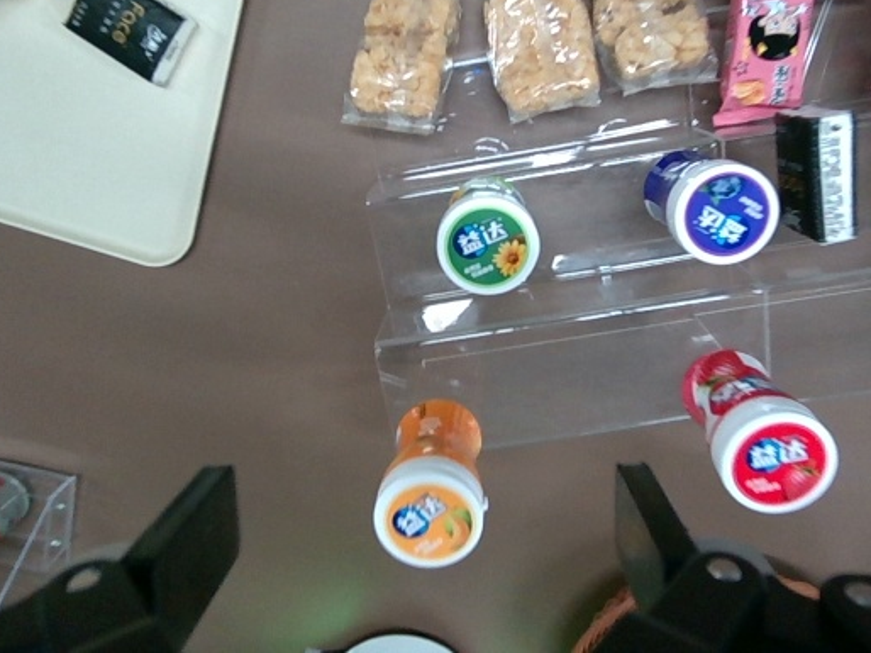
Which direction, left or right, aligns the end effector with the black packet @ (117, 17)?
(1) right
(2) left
(2)
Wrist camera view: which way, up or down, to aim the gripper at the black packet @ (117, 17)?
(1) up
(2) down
(1)
